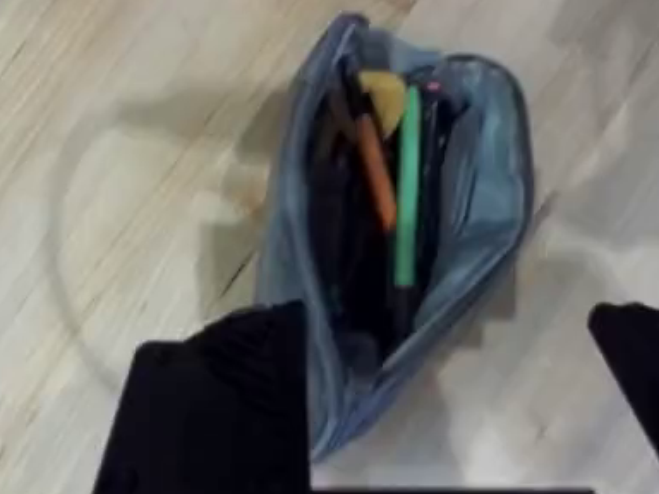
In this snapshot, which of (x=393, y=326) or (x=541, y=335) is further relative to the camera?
(x=541, y=335)

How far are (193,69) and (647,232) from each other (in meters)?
0.291

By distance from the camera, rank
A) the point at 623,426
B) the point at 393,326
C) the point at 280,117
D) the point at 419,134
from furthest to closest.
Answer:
1. the point at 623,426
2. the point at 280,117
3. the point at 419,134
4. the point at 393,326

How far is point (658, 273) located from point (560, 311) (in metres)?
0.066

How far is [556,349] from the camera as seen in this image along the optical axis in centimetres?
38.8

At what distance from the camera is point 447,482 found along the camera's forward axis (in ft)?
1.257

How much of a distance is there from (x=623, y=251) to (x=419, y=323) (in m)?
0.170

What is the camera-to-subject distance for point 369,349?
11.48 inches

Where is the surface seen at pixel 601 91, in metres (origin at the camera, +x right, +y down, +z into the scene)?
(0.163, -0.093, 0.385)

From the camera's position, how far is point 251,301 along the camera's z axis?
36.5 centimetres

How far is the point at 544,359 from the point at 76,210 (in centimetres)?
29.4

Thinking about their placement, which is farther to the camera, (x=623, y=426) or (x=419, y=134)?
(x=623, y=426)

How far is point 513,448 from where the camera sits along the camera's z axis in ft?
1.270

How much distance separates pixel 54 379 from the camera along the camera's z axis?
1.168 ft

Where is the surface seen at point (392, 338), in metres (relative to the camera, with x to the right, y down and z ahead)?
(0.031, 0.046, 0.310)

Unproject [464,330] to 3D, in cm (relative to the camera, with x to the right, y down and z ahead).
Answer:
(8.2, 5.1, 38.1)

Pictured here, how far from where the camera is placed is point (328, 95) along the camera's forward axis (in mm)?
338

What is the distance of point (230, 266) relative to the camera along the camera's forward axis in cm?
36.5

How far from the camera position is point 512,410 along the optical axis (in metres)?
0.386

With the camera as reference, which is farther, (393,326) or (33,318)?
(33,318)

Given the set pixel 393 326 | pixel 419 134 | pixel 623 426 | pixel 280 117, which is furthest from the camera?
pixel 623 426

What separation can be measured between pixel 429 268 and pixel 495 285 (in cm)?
7.8

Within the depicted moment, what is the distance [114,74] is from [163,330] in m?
0.149
